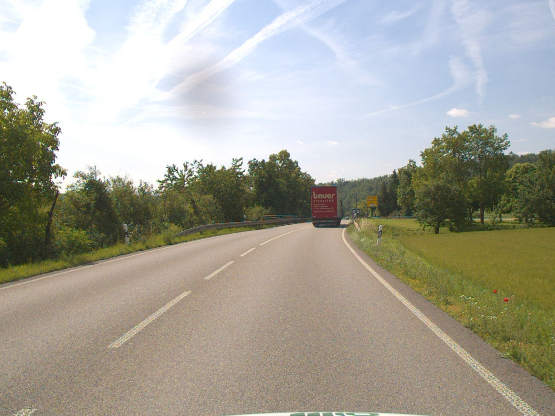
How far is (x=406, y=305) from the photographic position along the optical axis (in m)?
8.81

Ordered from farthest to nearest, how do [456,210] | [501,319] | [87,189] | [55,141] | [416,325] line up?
[456,210]
[87,189]
[55,141]
[416,325]
[501,319]

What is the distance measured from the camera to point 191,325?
7.28 m

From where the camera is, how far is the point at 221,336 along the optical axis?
21.9ft

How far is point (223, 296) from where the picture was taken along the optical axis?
31.4ft

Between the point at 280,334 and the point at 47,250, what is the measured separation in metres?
16.8

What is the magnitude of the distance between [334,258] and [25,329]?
11.4 meters

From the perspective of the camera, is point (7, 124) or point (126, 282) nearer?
point (126, 282)

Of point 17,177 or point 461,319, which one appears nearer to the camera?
point 461,319

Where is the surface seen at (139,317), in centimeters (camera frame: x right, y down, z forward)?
(-190, 144, 782)

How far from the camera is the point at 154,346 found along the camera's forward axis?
6294 mm

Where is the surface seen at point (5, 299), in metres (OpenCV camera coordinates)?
(-4.66, 1.49, 9.85)

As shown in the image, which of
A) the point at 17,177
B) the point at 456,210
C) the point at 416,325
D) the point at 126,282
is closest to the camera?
the point at 416,325

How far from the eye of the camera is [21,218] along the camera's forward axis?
61.5 feet

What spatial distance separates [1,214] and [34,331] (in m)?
12.2

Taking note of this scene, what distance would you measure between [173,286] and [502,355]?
665 centimetres

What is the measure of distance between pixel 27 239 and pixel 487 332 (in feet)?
58.2

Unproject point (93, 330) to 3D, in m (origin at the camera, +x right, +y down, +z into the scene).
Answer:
(-2.27, 1.45, 7.05)

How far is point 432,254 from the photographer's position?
3348 centimetres

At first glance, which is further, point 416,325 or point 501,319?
point 416,325

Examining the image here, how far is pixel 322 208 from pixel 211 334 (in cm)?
4787

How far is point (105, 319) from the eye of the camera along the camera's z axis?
7.80m

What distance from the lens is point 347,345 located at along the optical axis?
6195 millimetres
